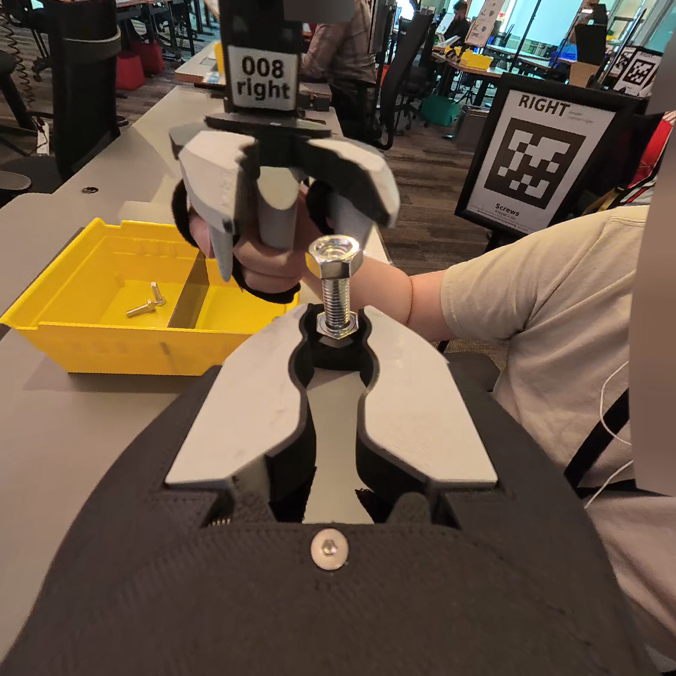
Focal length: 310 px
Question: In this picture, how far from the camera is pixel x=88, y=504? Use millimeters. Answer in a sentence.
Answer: In camera coordinates, pixel x=88, y=504 has a depth of 61 mm.

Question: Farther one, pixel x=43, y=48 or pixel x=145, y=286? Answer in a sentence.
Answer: From the camera's viewpoint, the farther of pixel x=43, y=48 and pixel x=145, y=286 is pixel x=43, y=48.

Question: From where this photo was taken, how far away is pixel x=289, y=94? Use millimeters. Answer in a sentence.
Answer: The estimated depth of pixel x=289, y=94 from the camera is 194 mm.

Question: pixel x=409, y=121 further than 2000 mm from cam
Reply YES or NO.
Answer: YES.

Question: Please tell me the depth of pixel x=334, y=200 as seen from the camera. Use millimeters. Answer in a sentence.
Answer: Seen from the camera, pixel x=334, y=200 lies at a depth of 163 mm.

